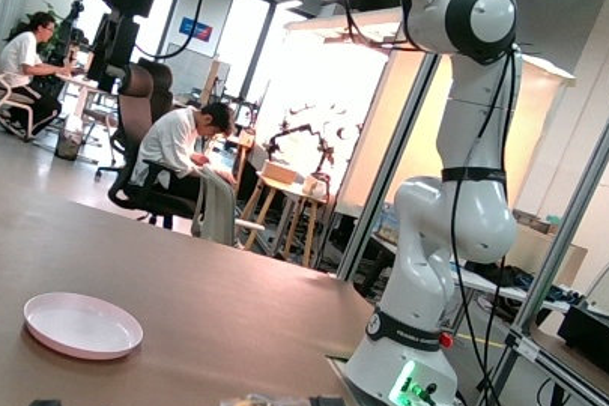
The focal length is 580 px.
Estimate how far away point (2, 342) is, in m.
0.803
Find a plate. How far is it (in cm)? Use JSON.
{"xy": [86, 327], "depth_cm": 90.8}
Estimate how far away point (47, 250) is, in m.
1.186
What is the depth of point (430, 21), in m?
0.911
